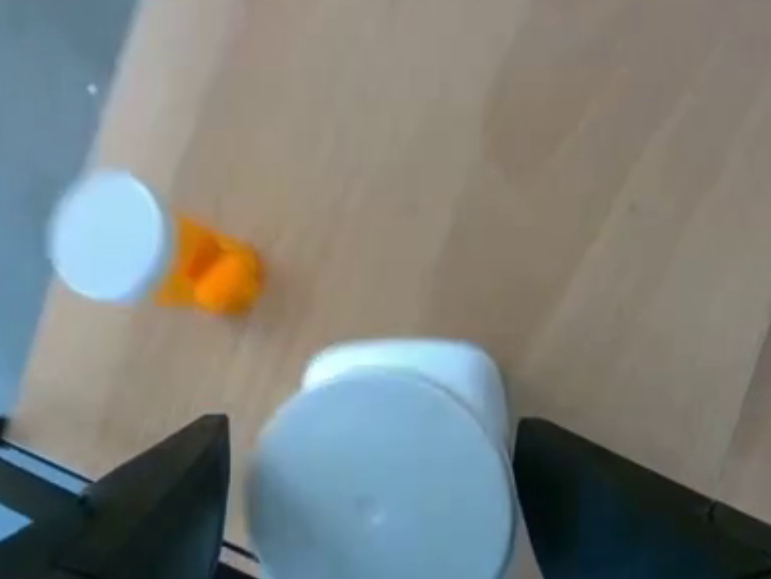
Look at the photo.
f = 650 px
(1) Quick one: tapping the white cap seen at (139, 247) to move it farther from the white bottle seen at (383, 499). right or left side, as seen in the image?
Solution: Right.
(2) To get the white cap seen at (139, 247) closer to the gripper, should someone slide it left or right in the camera image?
Solution: Right.
